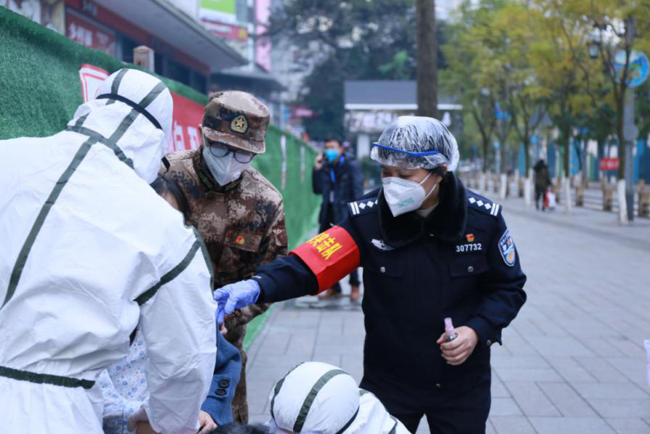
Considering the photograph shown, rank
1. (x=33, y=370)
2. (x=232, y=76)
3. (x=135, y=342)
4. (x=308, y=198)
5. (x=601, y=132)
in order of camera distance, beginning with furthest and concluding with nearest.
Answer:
1. (x=232, y=76)
2. (x=601, y=132)
3. (x=308, y=198)
4. (x=135, y=342)
5. (x=33, y=370)

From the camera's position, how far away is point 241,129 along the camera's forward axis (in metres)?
3.13

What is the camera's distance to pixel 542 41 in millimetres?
26078

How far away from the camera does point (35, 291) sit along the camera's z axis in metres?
1.67

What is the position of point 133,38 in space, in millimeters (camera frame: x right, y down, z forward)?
(-3532, -3290, 14750)

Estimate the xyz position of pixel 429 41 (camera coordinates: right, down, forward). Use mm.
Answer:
(1517, -2536, 11555)

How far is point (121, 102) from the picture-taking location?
1.96m

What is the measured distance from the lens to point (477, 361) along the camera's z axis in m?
2.91

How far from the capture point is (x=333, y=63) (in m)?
61.0

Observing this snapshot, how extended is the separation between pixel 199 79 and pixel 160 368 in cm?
2036

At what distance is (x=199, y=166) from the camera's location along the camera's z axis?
3.29 meters

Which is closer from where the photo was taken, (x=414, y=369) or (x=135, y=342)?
(x=135, y=342)

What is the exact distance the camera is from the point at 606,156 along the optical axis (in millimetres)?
56875

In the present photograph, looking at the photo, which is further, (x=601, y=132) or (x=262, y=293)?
(x=601, y=132)

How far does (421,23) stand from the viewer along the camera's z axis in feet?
38.1

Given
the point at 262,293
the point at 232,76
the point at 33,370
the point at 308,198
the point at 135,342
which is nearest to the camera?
the point at 33,370

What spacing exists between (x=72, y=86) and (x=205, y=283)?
1867mm

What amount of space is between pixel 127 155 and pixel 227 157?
1261 mm

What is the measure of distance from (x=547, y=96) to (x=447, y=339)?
2820 cm

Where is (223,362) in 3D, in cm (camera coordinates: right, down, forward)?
(-32, 46, 251)

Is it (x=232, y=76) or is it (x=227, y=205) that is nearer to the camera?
(x=227, y=205)

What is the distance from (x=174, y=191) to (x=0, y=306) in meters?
1.42

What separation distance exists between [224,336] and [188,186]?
637mm
